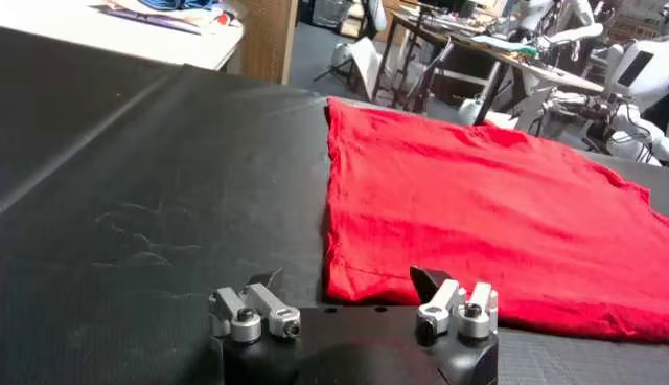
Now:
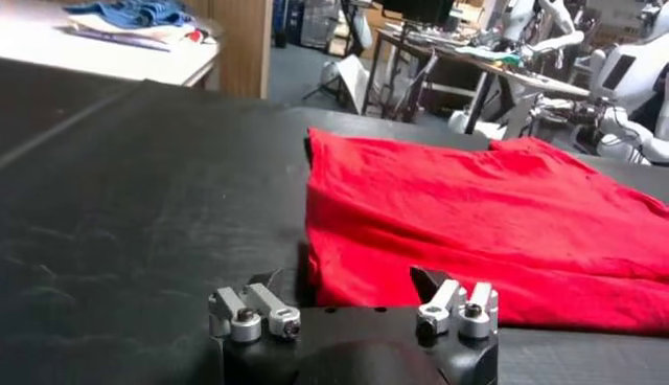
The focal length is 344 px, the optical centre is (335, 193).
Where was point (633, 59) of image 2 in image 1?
[651, 56]
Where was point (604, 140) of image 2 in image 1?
[615, 137]
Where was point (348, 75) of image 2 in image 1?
[361, 59]
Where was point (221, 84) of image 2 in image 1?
[243, 66]
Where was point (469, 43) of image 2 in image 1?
[485, 31]
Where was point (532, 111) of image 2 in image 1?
[544, 104]
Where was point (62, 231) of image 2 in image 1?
[147, 207]
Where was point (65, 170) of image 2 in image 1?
[135, 151]
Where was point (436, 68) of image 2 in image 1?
[450, 56]
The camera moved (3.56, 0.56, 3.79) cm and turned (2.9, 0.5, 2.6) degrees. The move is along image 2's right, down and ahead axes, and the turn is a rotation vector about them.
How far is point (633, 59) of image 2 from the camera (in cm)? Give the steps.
In image 1: (651, 56)
Lens distortion: small
With the camera's turn undone = (651, 56) rotated by (-2.9, -0.5, -2.6) degrees = (634, 63)
Disparity in y = 63 - 59 = 4 px, too small to triangulate
Depth by eye ≈ 165.7 cm
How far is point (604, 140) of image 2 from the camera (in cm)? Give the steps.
In image 1: (615, 137)
Lens distortion: small
With the camera's turn undone = (615, 137) rotated by (-2.9, -0.5, -2.6) degrees = (606, 143)
Disparity in y = 143 - 140 = 3 px, too small to triangulate
Depth by eye ≈ 176.8 cm
